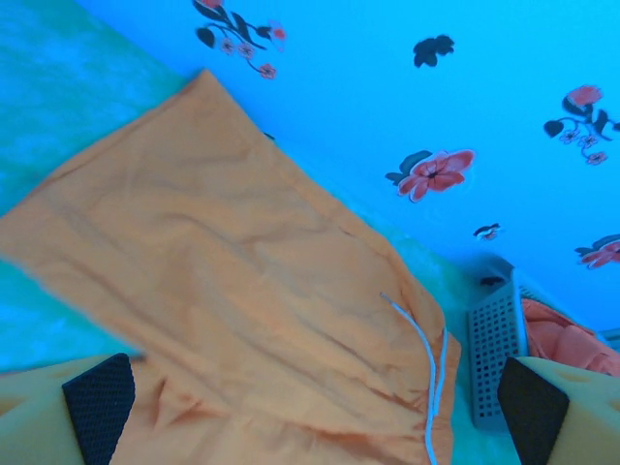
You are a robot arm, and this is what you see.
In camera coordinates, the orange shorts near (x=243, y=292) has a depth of 39.5 cm.
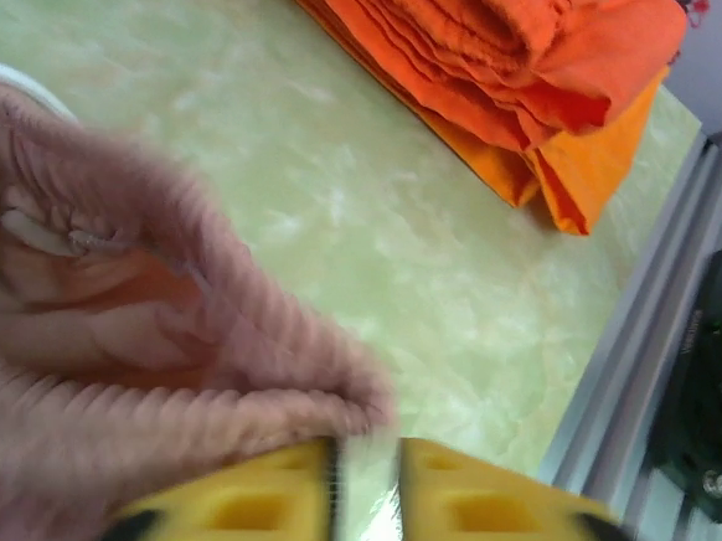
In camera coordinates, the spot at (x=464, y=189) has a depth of 28.7 cm.
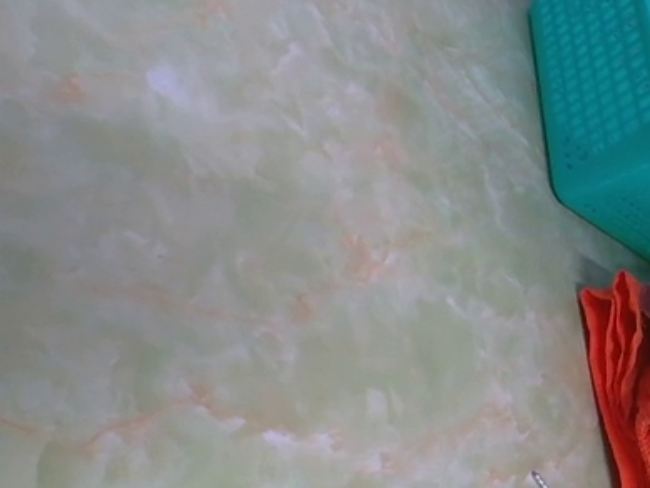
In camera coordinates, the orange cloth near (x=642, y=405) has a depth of 40.6 cm.
